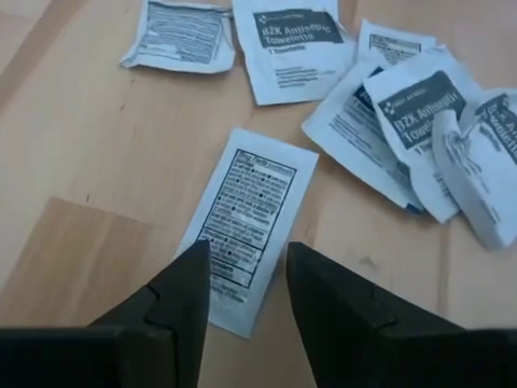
aligned with the packet @ (183,42) within 4 cm? Write 1 for yes and 0 for no.
0
Move the jaws to point at the dark label @ (288,27): how far each way? Round it.
right by 2 cm; up by 7 cm
